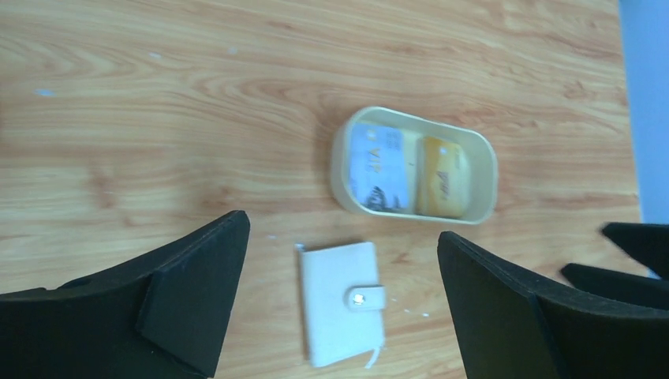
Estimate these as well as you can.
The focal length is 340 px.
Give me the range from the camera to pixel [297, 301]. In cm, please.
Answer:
31.9 centimeters.
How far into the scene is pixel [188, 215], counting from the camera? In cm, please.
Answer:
28.6 centimeters.
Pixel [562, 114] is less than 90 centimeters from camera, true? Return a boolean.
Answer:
True
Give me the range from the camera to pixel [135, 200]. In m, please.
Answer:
0.270 meters.
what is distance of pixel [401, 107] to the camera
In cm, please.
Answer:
38.8 centimeters.
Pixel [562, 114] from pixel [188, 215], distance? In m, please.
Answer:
0.541 meters.
